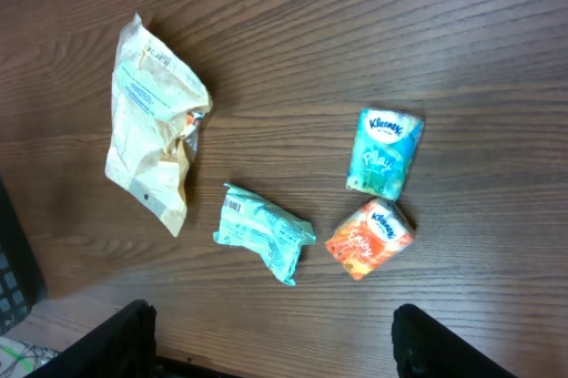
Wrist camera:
Q: Look at the crumpled beige pouch at pixel (154, 124): is the orange Kleenex pack at pixel (372, 237) to its left or its right in the photo?
A: Right.
Q: Is the orange Kleenex pack at pixel (372, 237) too wide to be grasped by fingers that can open only to 13 cm?
A: No.
Q: Judging by the image, which way, down or up, should the teal Kleenex pack at pixel (385, 153) go to reach the teal packet at pixel (265, 232)?
A: Down.
Q: Answer right or left: where is the teal packet at pixel (265, 232) relative to the teal Kleenex pack at pixel (385, 153) in the photo?
A: Left.
Q: In the image, going from the orange Kleenex pack at pixel (372, 237) to the teal Kleenex pack at pixel (385, 153), is the direction up or down?
A: Up.
Q: To land on the crumpled beige pouch at pixel (154, 124), should the teal packet at pixel (265, 232) move up or down on screen?
A: Up.
